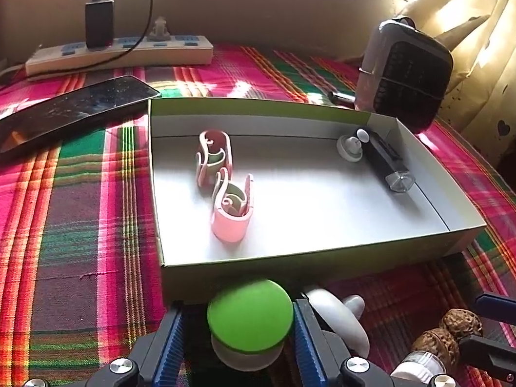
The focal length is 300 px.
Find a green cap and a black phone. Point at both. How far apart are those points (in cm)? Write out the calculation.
Green cap: pixel (249, 318), depth ~ 11.1 cm
Black phone: pixel (114, 101), depth ~ 24.0 cm
Offset in the image plane ~ 19.2 cm
Depth offset = 24.0 - 11.1 = 12.9 cm
Total distance = sqrt(offset in the image plane**2 + depth offset**2) = sqrt(19.2**2 + 12.9**2) = 23.1 cm
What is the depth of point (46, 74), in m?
0.29
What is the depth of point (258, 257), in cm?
12.2
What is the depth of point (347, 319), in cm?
11.7
